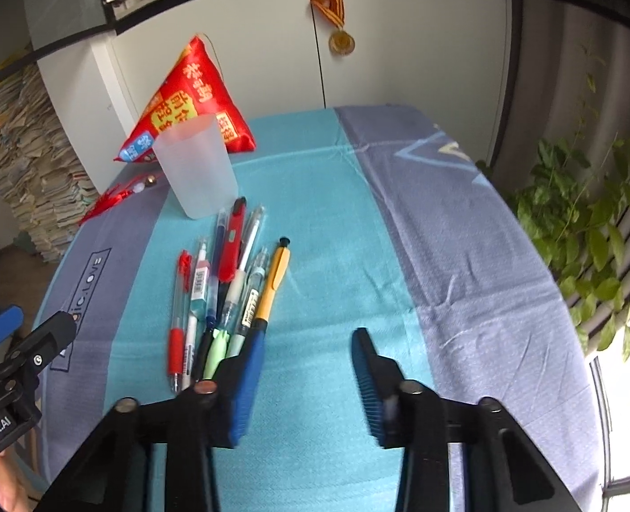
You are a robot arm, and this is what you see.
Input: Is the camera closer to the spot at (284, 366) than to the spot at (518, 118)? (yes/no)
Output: yes
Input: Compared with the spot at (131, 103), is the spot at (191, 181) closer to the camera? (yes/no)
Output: yes
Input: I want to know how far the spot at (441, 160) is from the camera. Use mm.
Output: about 306 mm
